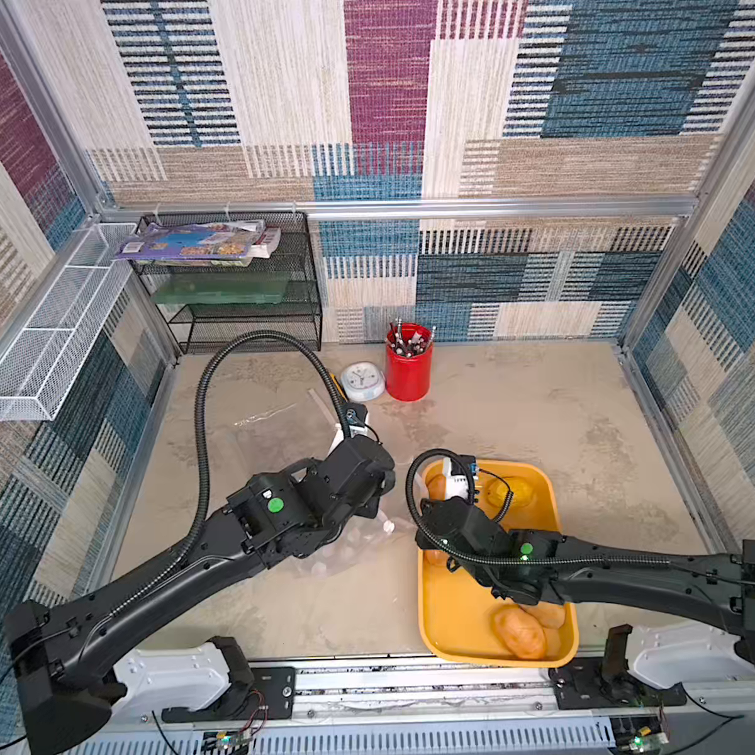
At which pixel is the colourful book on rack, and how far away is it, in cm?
(218, 242), 83.3 cm
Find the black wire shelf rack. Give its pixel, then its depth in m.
(230, 282), 1.058 m
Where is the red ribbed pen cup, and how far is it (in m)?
(408, 371), 1.105 m
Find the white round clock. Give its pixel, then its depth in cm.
(360, 382), 111.6 cm
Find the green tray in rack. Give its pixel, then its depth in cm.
(197, 287), 100.1 cm
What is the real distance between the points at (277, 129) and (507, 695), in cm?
102.3
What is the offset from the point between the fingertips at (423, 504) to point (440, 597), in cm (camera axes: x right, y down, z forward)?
3.2, 16.9, 2.3
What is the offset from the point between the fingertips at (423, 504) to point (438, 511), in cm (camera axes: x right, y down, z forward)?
0.4, -3.5, -18.8
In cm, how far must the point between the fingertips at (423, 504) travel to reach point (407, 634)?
21.8
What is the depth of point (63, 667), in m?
0.386
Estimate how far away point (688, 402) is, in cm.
104.1
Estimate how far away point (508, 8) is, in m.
0.715
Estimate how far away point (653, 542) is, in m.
0.901
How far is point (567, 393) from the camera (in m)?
1.129
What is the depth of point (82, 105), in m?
0.812
